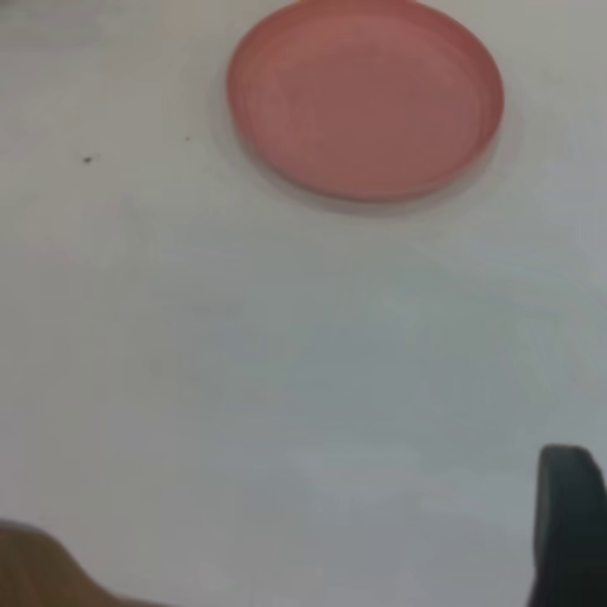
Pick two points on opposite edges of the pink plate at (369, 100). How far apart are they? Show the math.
Physical span ≈ 20.0 cm
Edge pixels: (229, 100), (502, 100)
Span in the image = 502 − 229 = 273 px
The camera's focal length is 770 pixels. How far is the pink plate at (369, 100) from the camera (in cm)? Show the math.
Distance from the camera = focal length × physical span ÷ span in the image = 770 × 20.0 ÷ 273 = 56.4 cm
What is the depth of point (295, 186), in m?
0.535
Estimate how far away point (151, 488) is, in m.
0.424
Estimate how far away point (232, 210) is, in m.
0.521
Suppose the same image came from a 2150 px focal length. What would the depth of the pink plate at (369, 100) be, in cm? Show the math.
Distance from the camera = focal length × physical span ÷ span in the image = 2150 × 20.0 ÷ 273 = 157.5 cm
